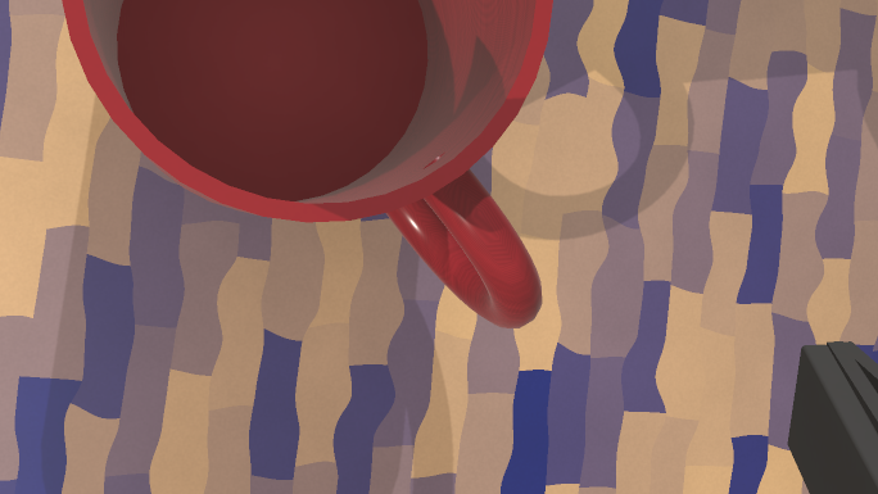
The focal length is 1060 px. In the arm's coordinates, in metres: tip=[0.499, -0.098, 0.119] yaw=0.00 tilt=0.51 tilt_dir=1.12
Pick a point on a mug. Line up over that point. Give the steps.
Mug: pixel (322, 49)
Where the gripper would land: (256, 282)
Offset right in the picture: about 0.016 m
Offset up in the picture: about 0.055 m
Picture right, in the arm's axes = (cos(yaw), sin(yaw)) = (cos(0.00), sin(0.00)) = (1.000, 0.000)
Picture up, in the arm's axes = (-sin(yaw), cos(yaw)) = (0.000, 1.000)
Move = offset right * picture right + offset up * picture up = 0.016 * (1.000, 0.000) + 0.055 * (0.000, 1.000) = (0.016, 0.055) m
Target = tip + move = (0.499, -0.098) + (0.016, 0.055) = (0.515, -0.043) m
Distance to move = sqrt(0.016^2 + 0.055^2) = 0.057 m
Lined up before the move (within 0.02 m)? 0.057 >= 0.02, so no
